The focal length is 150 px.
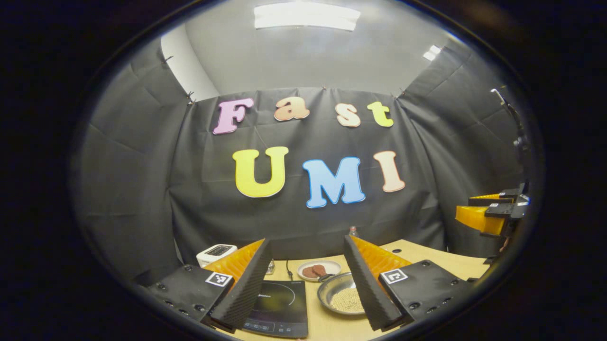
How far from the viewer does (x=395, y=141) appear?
0.96 metres

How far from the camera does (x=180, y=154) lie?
0.85 metres

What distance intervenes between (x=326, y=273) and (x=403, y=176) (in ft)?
2.77

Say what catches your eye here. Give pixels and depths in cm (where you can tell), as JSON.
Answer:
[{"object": "wooden table", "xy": [428, 254]}, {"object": "metal pot", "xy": [342, 296]}, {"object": "white toaster", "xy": [216, 254], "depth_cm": 51.5}, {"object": "black induction cooktop", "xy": [277, 308]}]

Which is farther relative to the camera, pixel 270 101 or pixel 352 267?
pixel 270 101

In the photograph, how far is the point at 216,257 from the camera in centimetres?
47.2

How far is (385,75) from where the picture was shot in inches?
69.19

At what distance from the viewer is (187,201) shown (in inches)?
30.41

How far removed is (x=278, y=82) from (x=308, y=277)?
282.8 cm

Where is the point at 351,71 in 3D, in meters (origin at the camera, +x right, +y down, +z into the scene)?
(0.775, -1.879, 1.821)

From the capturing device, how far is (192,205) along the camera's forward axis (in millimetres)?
776

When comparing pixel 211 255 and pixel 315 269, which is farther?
pixel 315 269

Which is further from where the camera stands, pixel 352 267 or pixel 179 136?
pixel 179 136

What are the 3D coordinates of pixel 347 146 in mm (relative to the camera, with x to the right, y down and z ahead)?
(298, -211, 975)

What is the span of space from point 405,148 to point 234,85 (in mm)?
2797

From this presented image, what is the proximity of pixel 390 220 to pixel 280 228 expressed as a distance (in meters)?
0.69

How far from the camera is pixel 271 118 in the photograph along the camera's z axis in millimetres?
1004

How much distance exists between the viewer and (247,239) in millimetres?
783
